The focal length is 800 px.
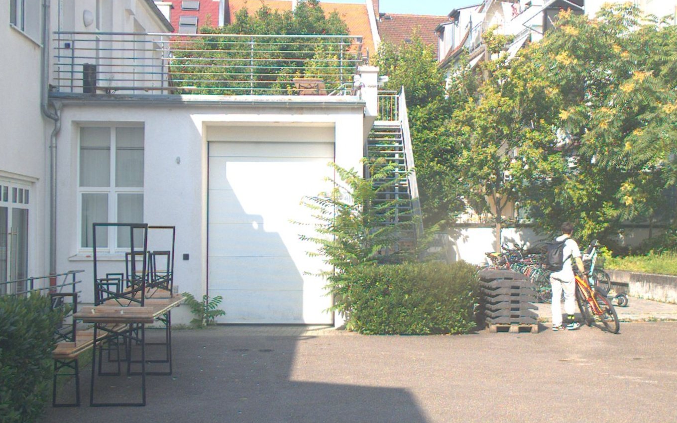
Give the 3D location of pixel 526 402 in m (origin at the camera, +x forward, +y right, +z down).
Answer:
(7.45, 1.76, 1.71)

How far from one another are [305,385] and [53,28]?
9.71 meters

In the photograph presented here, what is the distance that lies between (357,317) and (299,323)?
2684 mm

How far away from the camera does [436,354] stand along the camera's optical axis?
1052cm

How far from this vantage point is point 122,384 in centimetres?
813

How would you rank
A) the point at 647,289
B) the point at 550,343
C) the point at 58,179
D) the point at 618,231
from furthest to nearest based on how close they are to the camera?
the point at 618,231, the point at 647,289, the point at 58,179, the point at 550,343

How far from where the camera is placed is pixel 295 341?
11.7m

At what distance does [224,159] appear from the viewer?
15505 mm

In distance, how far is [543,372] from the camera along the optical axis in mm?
9322

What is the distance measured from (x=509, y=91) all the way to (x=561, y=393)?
51.7ft

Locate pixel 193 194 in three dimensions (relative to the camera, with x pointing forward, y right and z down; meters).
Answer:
(14.74, -2.64, -0.30)

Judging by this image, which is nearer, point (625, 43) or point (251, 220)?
point (251, 220)

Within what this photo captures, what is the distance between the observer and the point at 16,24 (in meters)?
14.4

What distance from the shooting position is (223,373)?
8.90 meters

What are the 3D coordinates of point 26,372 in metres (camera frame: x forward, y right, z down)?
(5.54, -2.14, 1.05)

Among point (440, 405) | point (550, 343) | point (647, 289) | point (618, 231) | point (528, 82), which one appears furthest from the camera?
point (618, 231)

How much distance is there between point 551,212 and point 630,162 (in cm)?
346

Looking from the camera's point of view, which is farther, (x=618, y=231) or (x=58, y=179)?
(x=618, y=231)

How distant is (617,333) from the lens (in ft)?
42.8

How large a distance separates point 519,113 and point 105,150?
41.7 feet

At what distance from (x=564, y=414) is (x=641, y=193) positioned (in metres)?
15.4

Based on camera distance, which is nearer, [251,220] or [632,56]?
[251,220]

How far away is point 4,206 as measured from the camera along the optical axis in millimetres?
13038
